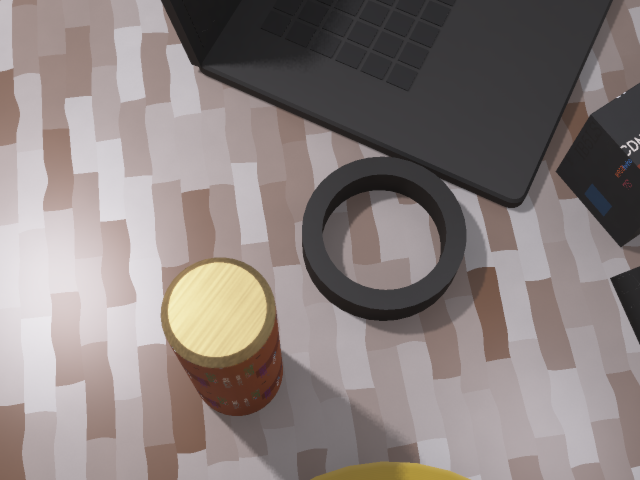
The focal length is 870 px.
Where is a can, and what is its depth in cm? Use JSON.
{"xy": [225, 334], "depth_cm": 39.1}
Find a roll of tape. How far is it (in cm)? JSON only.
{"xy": [397, 182], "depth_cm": 55.1}
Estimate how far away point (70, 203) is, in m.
0.56
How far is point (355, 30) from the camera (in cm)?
59.5
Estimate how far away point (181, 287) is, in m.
0.40
